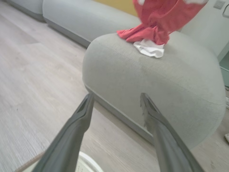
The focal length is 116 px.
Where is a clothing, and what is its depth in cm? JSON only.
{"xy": [157, 26], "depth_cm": 42.6}
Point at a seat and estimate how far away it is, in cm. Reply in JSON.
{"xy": [150, 80], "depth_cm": 39.4}
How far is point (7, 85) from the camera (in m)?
0.608
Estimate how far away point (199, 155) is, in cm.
56.8
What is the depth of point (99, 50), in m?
0.480
